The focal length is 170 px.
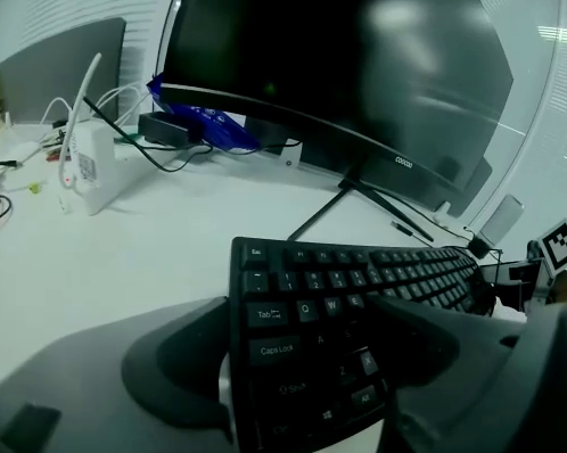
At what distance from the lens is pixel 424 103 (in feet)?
0.459

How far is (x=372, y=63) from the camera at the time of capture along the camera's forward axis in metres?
0.109

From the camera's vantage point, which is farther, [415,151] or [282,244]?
[415,151]

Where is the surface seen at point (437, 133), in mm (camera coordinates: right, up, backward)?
(221, 133, -171)

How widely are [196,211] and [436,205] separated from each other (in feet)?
1.967

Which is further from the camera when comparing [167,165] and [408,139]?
[167,165]

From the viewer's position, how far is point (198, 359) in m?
0.065

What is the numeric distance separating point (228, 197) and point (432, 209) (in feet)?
1.844

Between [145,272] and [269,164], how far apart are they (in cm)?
25.2

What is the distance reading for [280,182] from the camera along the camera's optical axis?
263mm

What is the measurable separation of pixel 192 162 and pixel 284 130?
165 millimetres

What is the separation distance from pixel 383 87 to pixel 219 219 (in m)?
0.219

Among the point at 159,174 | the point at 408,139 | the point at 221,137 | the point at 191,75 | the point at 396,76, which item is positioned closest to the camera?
the point at 191,75

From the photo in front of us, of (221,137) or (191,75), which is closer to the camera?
(191,75)

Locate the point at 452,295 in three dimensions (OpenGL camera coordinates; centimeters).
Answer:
(16.5, -7.2, -11.9)

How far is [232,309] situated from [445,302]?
182 mm

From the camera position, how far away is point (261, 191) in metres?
0.230

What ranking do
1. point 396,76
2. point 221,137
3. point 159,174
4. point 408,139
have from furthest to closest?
1. point 221,137
2. point 159,174
3. point 408,139
4. point 396,76

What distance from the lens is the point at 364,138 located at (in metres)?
0.161

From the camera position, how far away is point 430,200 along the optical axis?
0.394 metres

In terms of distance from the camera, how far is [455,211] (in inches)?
15.88

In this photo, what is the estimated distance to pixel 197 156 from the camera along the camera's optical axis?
0.818 feet

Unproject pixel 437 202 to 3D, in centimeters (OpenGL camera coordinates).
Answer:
(45.5, 6.7, -39.2)
